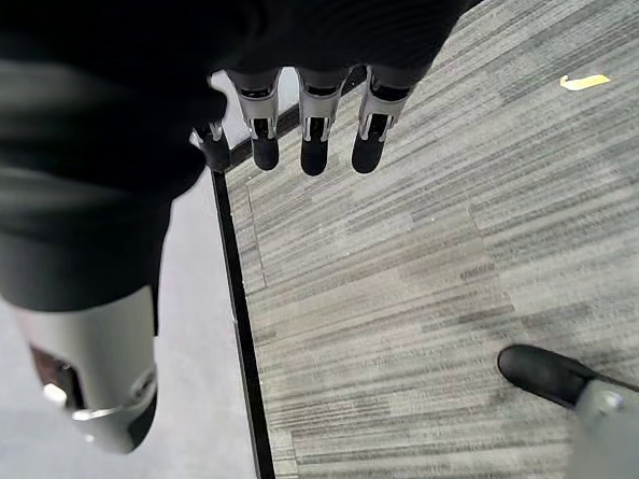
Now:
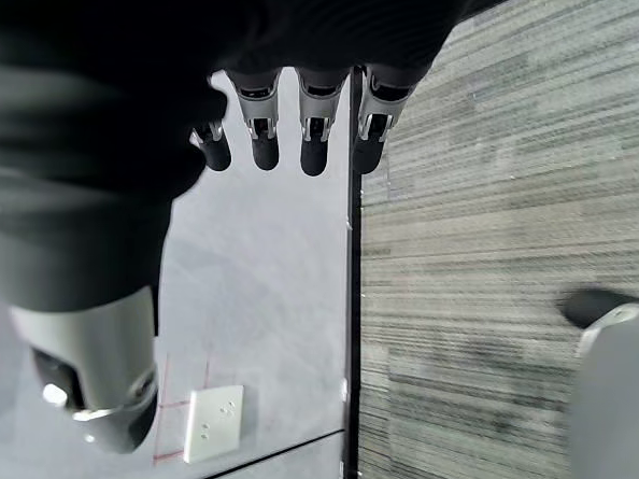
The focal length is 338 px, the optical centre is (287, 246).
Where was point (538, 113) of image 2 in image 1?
[354, 200]
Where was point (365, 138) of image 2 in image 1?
on the gripper
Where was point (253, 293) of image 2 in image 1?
hidden
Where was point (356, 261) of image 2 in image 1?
[246, 352]
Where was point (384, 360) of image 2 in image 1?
[290, 444]
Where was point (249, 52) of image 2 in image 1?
on the gripper
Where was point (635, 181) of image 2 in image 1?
[429, 245]
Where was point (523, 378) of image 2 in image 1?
[395, 431]
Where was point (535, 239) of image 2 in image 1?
[375, 304]
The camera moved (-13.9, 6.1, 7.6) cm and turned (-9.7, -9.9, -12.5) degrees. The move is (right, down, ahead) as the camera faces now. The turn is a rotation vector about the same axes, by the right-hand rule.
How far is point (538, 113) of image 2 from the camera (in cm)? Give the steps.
Match in image 1: (354, 200)
Lens distortion: small
With the camera's turn undone = (354, 200) rotated by (9.7, 9.9, 12.5) degrees = (437, 160)
Disparity in x = 437 - 538 = -101 px
Pixels from centre = 437 - 287 = 150 px
Depth = (focal length · move right - pixels from centre · move ahead) / disparity = (338 · (-13.9) - 150 · 7.6) / (-101) = (-4698.2 - 1140) / (-101) = -5838.2 / (-101) = 57.8 cm
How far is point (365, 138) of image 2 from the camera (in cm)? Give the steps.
Match in image 1: it moves with the camera, so can't triangulate
Estimated depth ≈ 15.7 cm
